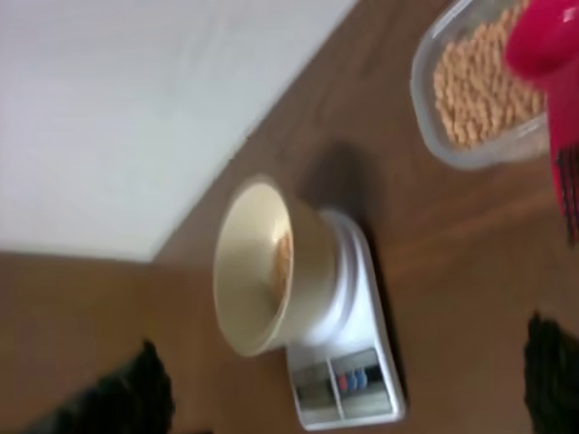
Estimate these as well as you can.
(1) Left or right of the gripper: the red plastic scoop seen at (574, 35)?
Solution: Right.
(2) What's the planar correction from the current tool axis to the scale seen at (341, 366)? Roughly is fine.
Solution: 0.01 meters right, then 0.22 meters down.
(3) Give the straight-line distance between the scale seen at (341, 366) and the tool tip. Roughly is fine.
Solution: 0.31 meters.
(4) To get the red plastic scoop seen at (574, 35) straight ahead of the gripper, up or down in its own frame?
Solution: Up.
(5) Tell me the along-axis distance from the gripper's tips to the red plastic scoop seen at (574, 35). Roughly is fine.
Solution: 0.18 meters.
